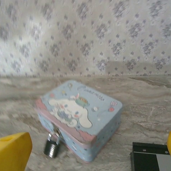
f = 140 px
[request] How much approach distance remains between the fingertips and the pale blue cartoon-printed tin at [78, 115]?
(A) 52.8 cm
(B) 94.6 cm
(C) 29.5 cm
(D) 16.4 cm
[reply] (D) 16.4 cm
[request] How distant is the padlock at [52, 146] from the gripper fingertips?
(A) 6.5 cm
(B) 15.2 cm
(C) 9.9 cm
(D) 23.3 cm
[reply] (D) 23.3 cm
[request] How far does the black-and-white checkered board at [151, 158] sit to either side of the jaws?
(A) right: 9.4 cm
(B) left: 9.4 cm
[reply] (A) right: 9.4 cm
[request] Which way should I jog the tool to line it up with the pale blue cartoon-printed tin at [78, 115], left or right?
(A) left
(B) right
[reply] (A) left
